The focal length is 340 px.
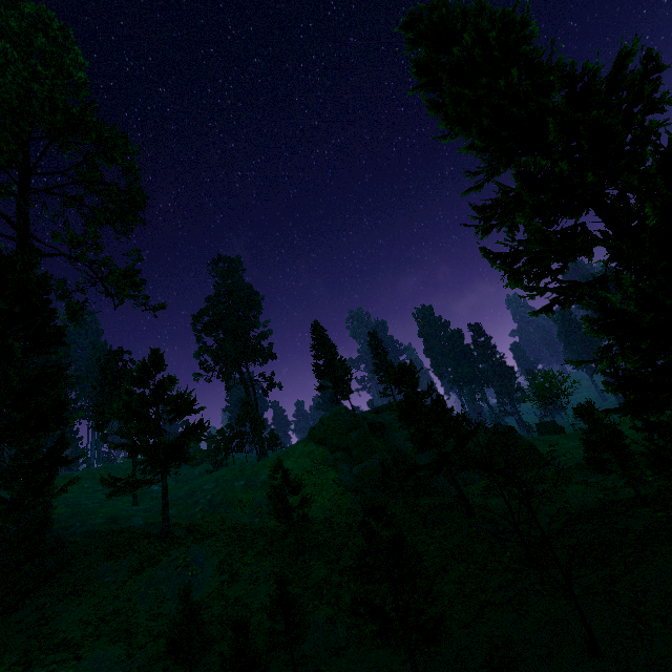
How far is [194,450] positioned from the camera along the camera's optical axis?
75688 millimetres

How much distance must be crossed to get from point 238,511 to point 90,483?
45.7 m

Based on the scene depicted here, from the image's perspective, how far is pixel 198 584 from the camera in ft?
67.5

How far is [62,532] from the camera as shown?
96.9 feet

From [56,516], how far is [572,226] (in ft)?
151

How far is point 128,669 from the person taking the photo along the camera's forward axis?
580 inches

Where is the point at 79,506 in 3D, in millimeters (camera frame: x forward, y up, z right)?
(35844, -18202, -27387)

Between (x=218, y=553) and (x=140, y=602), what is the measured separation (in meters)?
5.26

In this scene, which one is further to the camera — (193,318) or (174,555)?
(193,318)

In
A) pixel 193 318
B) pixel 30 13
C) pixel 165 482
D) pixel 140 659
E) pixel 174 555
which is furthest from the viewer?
pixel 193 318

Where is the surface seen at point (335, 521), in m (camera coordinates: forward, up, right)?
(26.31, -14.51, -0.04)

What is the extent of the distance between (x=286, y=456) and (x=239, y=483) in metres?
5.92

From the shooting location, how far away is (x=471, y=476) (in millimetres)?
32812

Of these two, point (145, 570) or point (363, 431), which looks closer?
point (145, 570)

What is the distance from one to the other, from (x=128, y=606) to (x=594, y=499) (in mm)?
29906

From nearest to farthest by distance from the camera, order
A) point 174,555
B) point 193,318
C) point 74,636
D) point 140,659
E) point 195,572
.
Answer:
point 140,659, point 74,636, point 195,572, point 174,555, point 193,318

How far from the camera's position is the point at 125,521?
32.3 m

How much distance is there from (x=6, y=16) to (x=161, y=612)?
189ft

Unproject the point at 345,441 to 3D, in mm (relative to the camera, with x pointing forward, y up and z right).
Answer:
(37219, -11689, 1105)

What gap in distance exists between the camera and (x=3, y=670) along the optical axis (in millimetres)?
14758

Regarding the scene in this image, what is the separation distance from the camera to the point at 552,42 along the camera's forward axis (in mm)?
12078

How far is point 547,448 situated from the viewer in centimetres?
4394

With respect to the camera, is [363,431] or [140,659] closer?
[140,659]
